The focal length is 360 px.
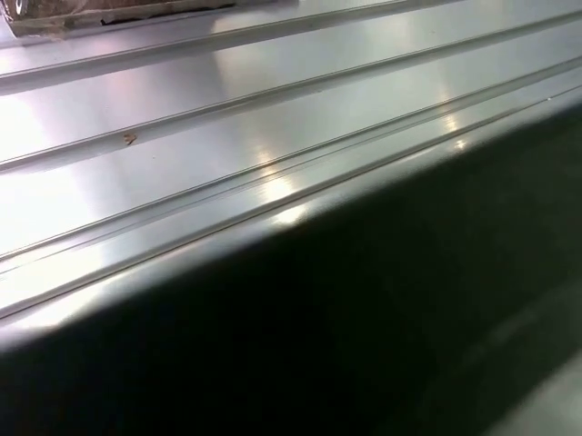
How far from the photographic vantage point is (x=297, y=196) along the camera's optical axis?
20.0cm

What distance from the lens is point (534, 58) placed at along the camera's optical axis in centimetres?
29.1

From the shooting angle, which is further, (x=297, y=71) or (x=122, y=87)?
(x=297, y=71)

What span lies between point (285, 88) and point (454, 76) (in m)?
0.133

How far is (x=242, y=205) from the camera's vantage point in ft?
0.626

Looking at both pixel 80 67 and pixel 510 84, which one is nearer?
pixel 80 67

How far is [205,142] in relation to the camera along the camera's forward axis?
19.4 centimetres

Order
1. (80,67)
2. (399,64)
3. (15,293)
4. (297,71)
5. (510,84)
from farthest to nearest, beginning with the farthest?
1. (510,84)
2. (399,64)
3. (297,71)
4. (80,67)
5. (15,293)

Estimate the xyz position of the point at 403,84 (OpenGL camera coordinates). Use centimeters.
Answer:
(7.8, 9.4, -24.3)

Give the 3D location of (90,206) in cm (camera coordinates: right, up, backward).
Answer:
(-9.4, 0.7, -17.0)

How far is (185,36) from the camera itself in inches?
7.87

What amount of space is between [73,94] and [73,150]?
0.029m

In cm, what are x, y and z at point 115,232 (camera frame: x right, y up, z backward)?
(-8.3, -0.5, -17.1)

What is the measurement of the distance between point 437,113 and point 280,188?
0.427 ft

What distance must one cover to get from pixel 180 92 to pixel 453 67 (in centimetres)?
19.5

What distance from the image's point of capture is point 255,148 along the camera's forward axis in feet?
0.663

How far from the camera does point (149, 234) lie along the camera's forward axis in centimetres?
17.4

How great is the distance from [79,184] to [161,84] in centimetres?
6.7

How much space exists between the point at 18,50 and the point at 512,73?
325mm

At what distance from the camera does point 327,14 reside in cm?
23.4

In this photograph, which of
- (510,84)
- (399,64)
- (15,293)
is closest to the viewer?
(15,293)

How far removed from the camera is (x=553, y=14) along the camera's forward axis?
12.13 inches

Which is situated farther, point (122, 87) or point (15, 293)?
point (122, 87)
